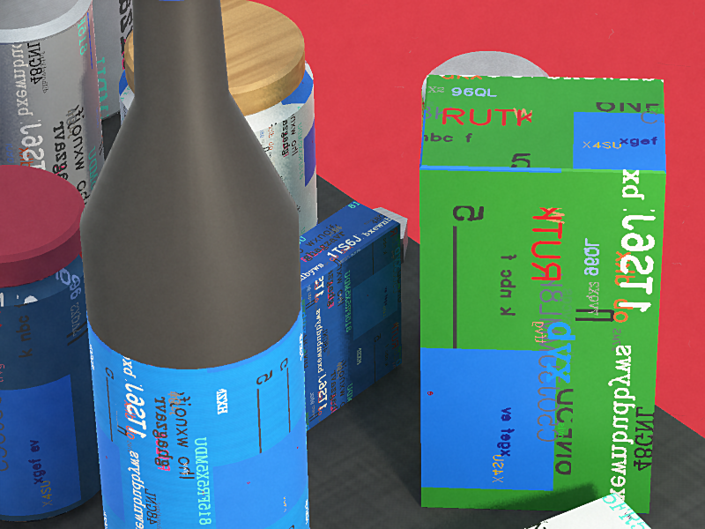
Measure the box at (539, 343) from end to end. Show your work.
True size ≈ 17.5 cm
Edges: (536, 509), (544, 76)
Size in pixels = √((544 - 536)² + (509 - 76)²) = 433 px
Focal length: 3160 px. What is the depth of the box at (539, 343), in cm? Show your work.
Distance = focal length · true size / size in pixels = 3160 · 17.5 / 433 = 127.7 cm
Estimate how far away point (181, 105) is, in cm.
105.1
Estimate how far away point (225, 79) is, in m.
1.059
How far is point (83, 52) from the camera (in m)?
1.344
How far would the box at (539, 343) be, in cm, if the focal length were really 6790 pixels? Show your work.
Distance = focal length · true size / size in pixels = 6790 · 17.5 / 433 = 274.4 cm
